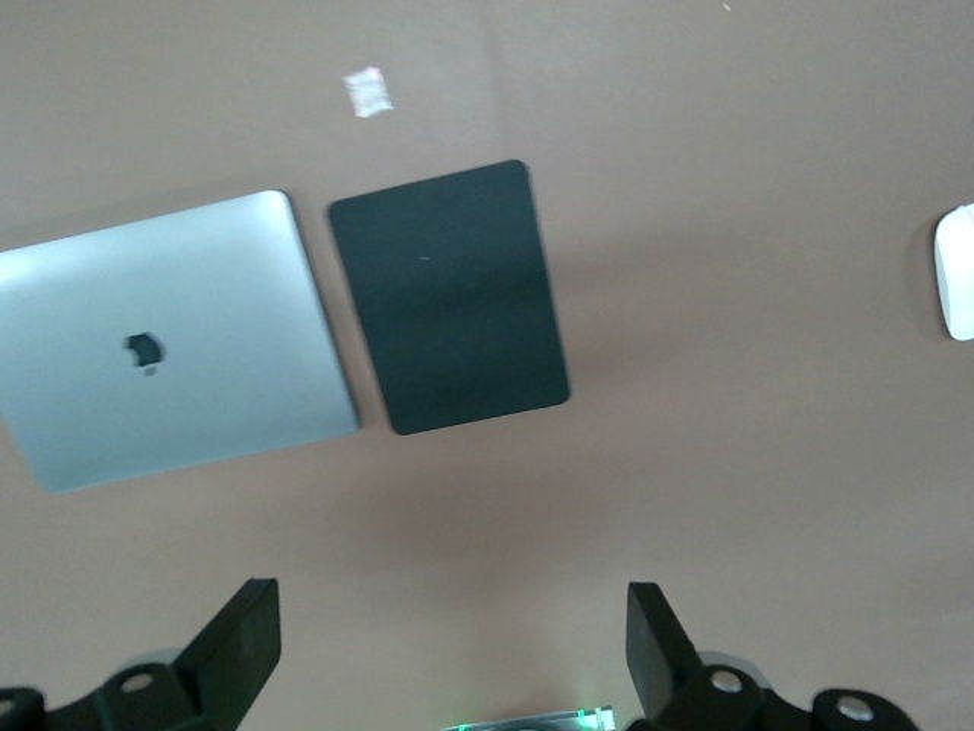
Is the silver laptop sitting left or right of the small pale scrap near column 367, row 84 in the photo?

Left.

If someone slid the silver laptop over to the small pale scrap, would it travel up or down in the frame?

Up.

